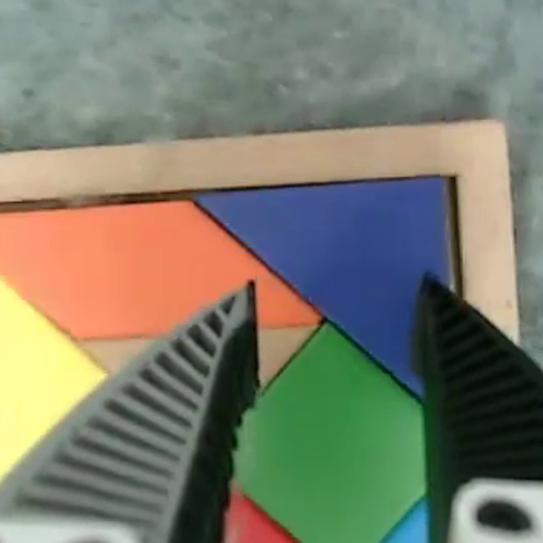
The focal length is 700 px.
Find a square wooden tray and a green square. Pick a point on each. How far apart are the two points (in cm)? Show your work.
Square wooden tray: at (203, 151), depth ≈ 13.6 cm
Green square: at (333, 425), depth ≈ 13.3 cm
Gap across the image ≈ 5.8 cm
Depth gap = 13.6 - 13.3 = 0.3 cm
Straight-line distance = √(gap across the image² + depth gap²) = √(5.8² + 0.3²) = 5.8 cm
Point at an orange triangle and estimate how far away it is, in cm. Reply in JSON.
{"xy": [111, 263], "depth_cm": 13.4}
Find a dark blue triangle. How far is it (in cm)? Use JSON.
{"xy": [343, 234], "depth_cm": 13.4}
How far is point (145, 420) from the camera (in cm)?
9.0
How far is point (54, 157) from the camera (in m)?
0.137
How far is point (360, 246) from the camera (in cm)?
13.4
